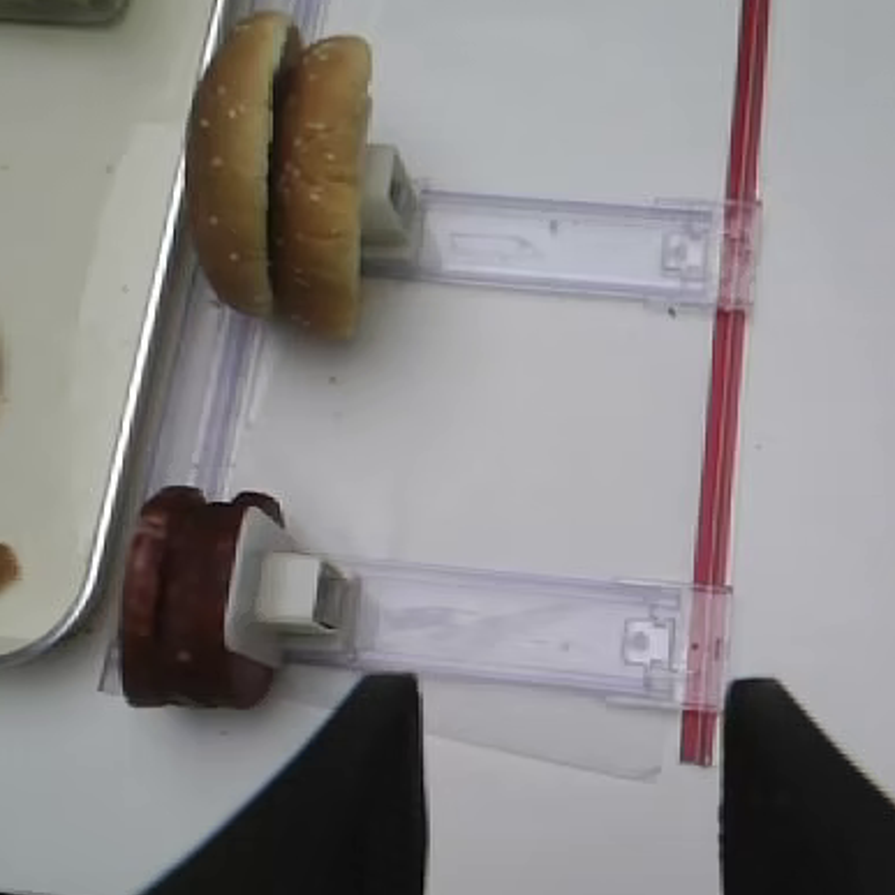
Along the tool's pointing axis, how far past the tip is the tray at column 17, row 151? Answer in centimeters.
31.4 centimeters.

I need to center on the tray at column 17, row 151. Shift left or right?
Left.

